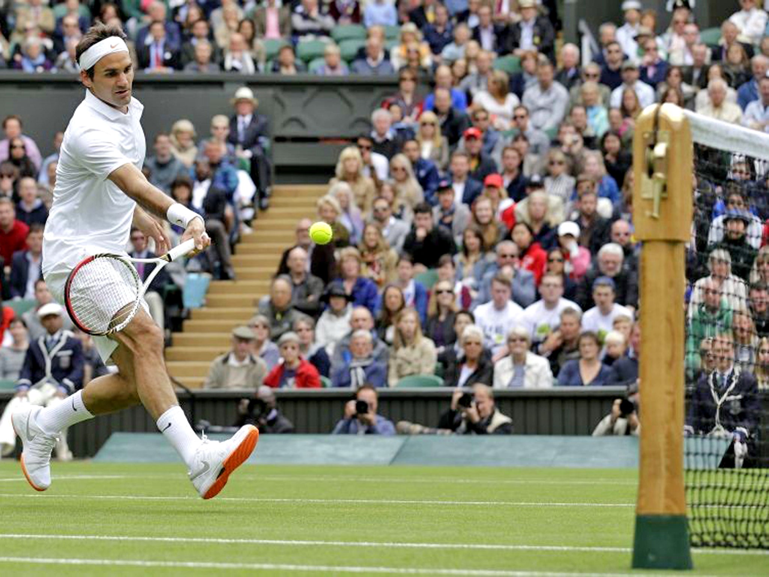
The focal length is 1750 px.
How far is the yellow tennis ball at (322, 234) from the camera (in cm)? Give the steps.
Edges: (308, 233), (333, 233)
Real size ≈ 15.9 cm
Apparent size = 333 − 308 = 25 px
Depth = focal length × real size ÷ apparent size = 1750 × 15.9 ÷ 25 = 1113.0 cm
